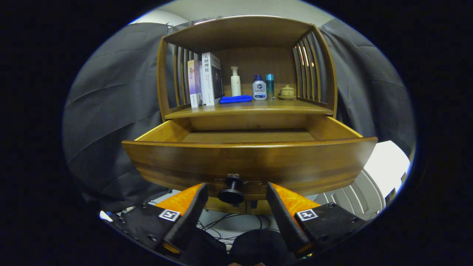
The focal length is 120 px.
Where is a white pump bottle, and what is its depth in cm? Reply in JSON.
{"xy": [235, 82], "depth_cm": 49.3}
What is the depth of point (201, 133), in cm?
48.2
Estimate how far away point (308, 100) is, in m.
0.43
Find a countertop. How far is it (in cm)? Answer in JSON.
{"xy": [251, 108], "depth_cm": 32.6}
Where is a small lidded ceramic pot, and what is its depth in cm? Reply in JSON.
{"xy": [287, 91], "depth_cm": 49.1}
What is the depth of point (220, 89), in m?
0.52
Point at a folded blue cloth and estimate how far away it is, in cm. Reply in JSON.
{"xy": [236, 99], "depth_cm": 47.6}
